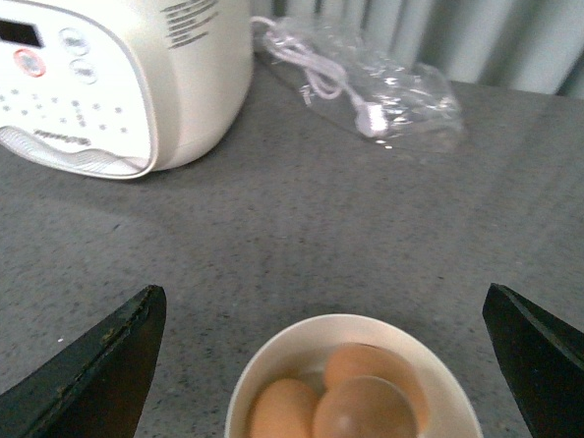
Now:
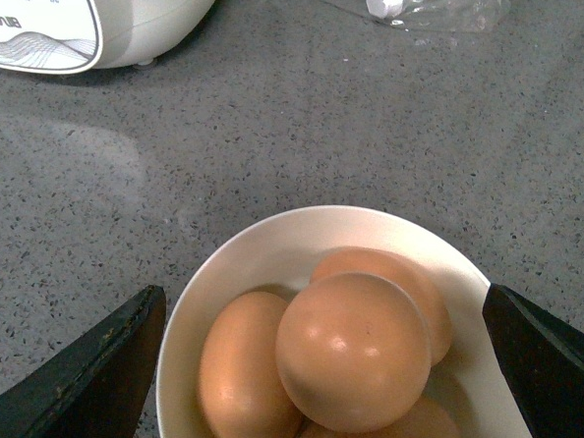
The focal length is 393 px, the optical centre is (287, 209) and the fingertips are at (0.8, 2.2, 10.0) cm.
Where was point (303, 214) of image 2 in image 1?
[319, 320]
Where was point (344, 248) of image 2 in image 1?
[350, 345]
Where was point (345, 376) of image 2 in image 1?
out of view
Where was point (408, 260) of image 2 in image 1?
[398, 358]
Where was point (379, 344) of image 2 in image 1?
[388, 433]
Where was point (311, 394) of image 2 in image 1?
out of view
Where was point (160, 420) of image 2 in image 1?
out of view
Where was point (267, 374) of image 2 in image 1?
out of view
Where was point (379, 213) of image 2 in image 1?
[378, 322]
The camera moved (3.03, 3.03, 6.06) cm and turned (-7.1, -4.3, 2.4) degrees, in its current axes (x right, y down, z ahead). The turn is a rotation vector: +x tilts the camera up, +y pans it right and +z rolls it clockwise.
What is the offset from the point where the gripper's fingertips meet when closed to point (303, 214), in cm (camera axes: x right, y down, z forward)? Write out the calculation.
Match in image 1: (319, 320)
Lens distortion: small
Corrected for the turn = (319, 320) rotated by (7.1, 4.3, -2.4) degrees = (351, 268)
Parallax in y = 268 - 214 = 54 px
Pixels from centre = 268 - 209 = 59 px
Depth = (focal length × move down - pixels from centre × move ahead) / parallax = (393 × 3.03 - 59 × 6.06) / 54 = (1190.79 - 357.54) / 54 = 833.25 / 54 = 15.4 cm
Right of the camera = (x - centre x) × depth / focal length = (303 - 287) × 15.4 / 393 = 0.6 cm
Down from the camera = (y - centre y) × depth / focal length = (214 - 209) × 15.4 / 393 = 0.2 cm
Offset = (right, down, depth) - fingertips = (0.6, 0.2, 15.4) - (0.8, 2.2, 10.0) = (-0.2, -2.0, 5.4) cm
Would the fingertips close on that exact spot? no
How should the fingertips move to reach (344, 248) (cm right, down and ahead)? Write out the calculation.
Match in image 1: (350, 345)
Lens distortion: small
Corrected for the turn = (350, 345) rotated by (7.1, 4.3, -2.4) degrees = (383, 291)
Parallax in y = 291 - 248 = 43 px
Pixels from centre = 291 - 209 = 82 px
Depth = (focal length × move down - pixels from centre × move ahead) / parallax = (393 × 3.03 - 82 × 6.06) / 43 = (1190.79 - 496.92) / 43 = 693.87 / 43 = 16.1 cm
Right of the camera = (x - centre x) × depth / focal length = (344 - 287) × 16.1 / 393 = 2.3 cm
Down from the camera = (y - centre y) × depth / focal length = (248 - 209) × 16.1 / 393 = 1.6 cm
Offset = (right, down, depth) - fingertips = (2.3, 1.6, 16.1) - (0.8, 2.2, 10.0) = (1.5, -0.6, 6.1) cm
Would the fingertips close on that exact spot? no
